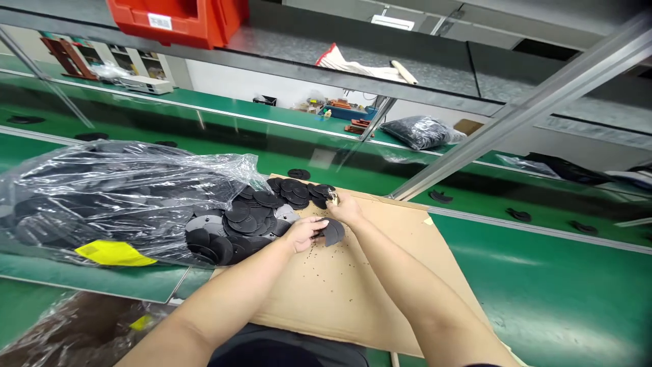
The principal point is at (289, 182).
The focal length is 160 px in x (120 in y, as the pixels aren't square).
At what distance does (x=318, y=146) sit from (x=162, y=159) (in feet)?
5.01

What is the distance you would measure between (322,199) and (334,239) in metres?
0.19

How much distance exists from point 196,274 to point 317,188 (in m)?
0.41

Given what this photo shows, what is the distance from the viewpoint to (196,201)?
1.070ft

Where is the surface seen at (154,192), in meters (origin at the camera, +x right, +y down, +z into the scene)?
(-0.263, 0.025, 0.311)

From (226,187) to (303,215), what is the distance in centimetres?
23.0

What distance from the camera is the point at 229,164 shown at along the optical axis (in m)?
0.35

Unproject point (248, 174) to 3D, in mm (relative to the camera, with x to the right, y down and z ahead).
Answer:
(-95, -26, 366)

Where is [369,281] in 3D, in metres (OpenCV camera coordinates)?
(0.171, 0.280, 0.342)

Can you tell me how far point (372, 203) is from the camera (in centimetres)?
52.4

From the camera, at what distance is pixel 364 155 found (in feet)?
6.48

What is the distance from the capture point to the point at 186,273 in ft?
1.00

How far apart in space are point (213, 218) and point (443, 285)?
1.373ft

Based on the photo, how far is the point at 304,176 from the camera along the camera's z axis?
23.76 inches

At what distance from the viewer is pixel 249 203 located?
396 millimetres

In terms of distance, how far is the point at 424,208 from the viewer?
0.55 metres

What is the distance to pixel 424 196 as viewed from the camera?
63.8 centimetres
